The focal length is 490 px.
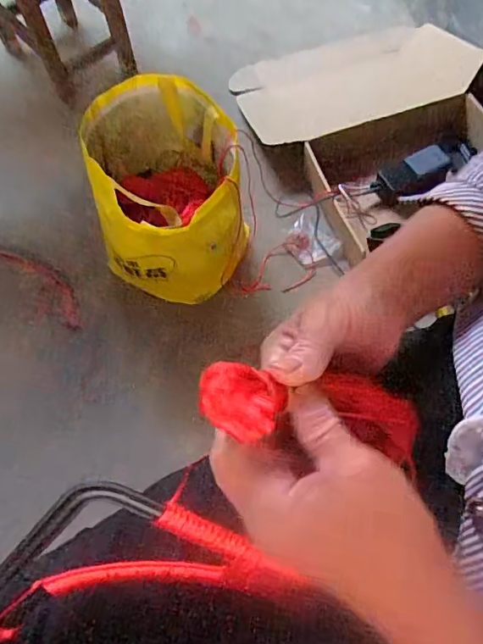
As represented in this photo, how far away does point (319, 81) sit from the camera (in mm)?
1021

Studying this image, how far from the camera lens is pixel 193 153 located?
81.6 cm

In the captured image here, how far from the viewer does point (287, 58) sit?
103.5 centimetres

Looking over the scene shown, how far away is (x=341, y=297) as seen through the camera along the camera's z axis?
30.8 centimetres

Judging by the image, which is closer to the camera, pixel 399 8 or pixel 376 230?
pixel 376 230

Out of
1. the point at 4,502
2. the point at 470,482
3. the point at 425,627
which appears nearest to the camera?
the point at 425,627

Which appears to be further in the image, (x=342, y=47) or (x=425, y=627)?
(x=342, y=47)

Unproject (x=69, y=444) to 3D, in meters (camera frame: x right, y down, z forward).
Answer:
(-0.250, 0.179, 0.720)

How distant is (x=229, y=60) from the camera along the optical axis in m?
1.101

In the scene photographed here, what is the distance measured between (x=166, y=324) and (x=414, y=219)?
0.526m

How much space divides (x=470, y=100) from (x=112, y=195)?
0.671m

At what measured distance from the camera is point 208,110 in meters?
0.718

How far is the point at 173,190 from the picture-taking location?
816 millimetres

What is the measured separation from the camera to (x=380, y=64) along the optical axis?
0.977 meters

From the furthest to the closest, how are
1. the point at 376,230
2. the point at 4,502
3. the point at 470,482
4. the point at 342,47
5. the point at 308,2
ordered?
the point at 308,2, the point at 342,47, the point at 376,230, the point at 4,502, the point at 470,482

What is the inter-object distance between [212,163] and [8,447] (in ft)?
1.812

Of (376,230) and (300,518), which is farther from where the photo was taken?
(376,230)

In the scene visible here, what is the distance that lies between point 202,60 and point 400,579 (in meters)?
1.139

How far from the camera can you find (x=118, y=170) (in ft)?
2.562

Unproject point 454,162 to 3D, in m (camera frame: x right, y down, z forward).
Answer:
(0.369, -0.277, 0.855)

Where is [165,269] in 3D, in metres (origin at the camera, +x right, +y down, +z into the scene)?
(-0.115, -0.079, 0.748)

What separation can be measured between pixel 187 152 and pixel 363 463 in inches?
27.02

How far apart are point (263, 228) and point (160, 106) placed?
256 mm
